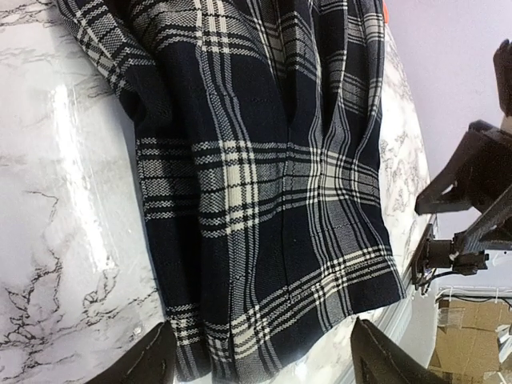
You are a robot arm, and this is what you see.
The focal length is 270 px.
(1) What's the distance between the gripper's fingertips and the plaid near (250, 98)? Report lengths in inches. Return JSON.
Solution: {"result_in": 4.2}
